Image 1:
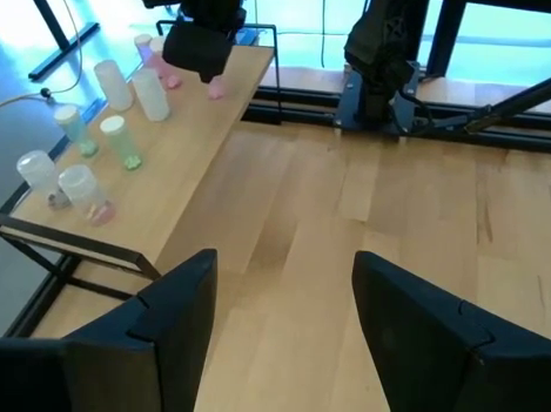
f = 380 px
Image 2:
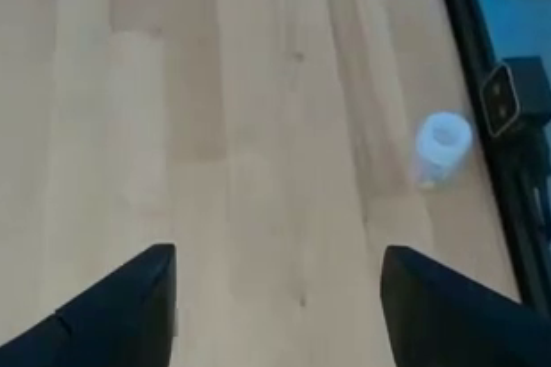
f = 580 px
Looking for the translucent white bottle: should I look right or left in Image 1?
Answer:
Left.
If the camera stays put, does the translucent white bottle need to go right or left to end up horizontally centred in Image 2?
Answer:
Left.
